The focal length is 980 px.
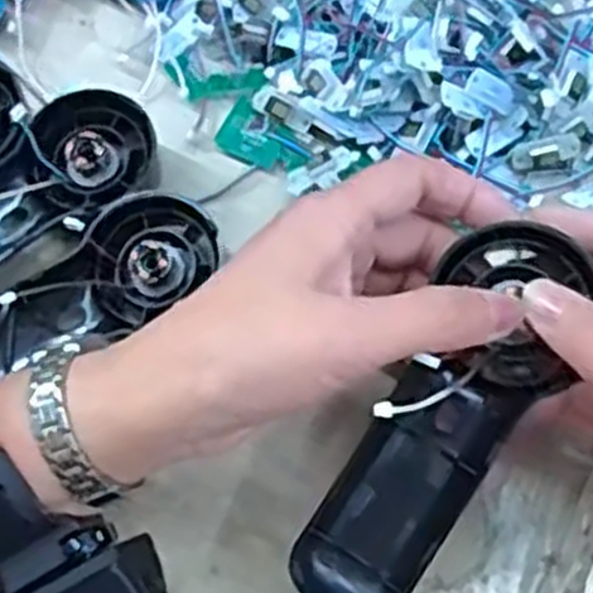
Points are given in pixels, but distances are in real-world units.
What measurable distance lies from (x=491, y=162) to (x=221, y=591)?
0.718 feet

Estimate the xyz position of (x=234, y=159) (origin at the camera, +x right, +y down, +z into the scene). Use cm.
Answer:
(-2.9, -6.4, 45.8)

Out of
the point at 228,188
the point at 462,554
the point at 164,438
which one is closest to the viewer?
the point at 164,438

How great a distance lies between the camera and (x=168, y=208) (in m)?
0.419

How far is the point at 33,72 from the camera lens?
1.559 ft

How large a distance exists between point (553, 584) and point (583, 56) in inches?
8.95

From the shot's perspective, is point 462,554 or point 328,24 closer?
point 462,554

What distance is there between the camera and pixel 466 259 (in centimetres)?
35.8

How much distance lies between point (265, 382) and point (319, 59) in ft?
0.649

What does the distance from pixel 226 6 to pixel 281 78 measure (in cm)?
5.1

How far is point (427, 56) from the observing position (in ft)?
1.424

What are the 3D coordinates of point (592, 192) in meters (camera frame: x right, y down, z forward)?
(0.134, -0.047, 0.449)

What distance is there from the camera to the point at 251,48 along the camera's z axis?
1.547ft

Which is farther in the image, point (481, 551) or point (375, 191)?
point (481, 551)

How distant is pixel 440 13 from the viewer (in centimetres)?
44.2

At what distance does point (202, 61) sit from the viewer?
48.0 cm

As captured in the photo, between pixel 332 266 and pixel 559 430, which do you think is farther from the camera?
pixel 559 430

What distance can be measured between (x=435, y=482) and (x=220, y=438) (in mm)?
80

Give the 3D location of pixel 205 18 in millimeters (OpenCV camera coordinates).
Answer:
(-46, -139, 483)

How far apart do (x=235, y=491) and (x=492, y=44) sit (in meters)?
0.229

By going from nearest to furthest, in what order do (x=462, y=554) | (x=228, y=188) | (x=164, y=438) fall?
(x=164, y=438), (x=462, y=554), (x=228, y=188)

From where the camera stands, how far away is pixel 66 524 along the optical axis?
35.2 centimetres

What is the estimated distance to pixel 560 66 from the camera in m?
0.443
